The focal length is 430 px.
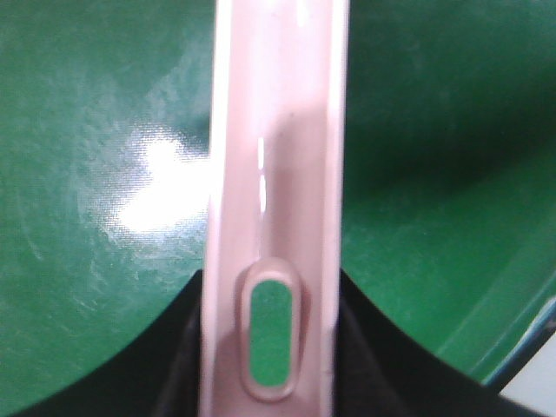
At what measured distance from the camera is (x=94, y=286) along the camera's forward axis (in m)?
0.215

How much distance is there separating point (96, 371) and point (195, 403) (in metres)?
0.020

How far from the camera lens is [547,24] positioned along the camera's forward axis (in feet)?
0.556

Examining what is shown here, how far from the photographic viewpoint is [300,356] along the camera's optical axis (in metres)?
0.076

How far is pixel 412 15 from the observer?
6.82 inches

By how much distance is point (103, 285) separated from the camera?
0.703ft

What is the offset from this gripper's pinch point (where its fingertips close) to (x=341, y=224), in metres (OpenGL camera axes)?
(0.034, 0.014, -0.079)

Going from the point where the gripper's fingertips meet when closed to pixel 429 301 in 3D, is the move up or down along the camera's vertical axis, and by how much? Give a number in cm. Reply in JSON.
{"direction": "down", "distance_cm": 2.3}

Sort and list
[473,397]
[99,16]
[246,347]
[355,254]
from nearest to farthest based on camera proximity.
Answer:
[473,397], [246,347], [99,16], [355,254]

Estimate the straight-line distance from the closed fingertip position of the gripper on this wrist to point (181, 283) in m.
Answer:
0.101

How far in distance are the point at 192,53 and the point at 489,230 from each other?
152mm

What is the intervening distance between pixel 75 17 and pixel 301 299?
5.98 inches

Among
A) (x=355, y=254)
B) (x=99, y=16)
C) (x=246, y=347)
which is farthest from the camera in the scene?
(x=355, y=254)

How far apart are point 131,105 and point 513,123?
0.162m

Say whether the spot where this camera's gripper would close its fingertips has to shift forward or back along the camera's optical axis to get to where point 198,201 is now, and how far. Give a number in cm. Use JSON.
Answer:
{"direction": "forward", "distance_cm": 7.9}

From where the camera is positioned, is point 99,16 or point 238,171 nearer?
point 238,171

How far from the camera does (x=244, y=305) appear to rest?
100 millimetres

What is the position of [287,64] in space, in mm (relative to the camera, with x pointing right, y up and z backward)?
(5, 34, -116)

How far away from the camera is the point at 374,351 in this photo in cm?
7.6

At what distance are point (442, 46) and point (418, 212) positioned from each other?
71 millimetres

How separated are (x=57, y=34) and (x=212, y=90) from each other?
0.224 ft

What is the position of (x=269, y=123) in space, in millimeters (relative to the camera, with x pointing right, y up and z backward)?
(1, 18, -119)

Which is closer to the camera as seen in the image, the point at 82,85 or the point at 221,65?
the point at 221,65

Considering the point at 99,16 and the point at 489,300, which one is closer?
the point at 99,16

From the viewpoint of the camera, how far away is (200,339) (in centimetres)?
8.7

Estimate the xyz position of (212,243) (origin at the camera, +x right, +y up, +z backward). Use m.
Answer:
(-0.013, -0.013, -0.102)

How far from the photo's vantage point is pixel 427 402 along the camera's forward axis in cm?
6.3
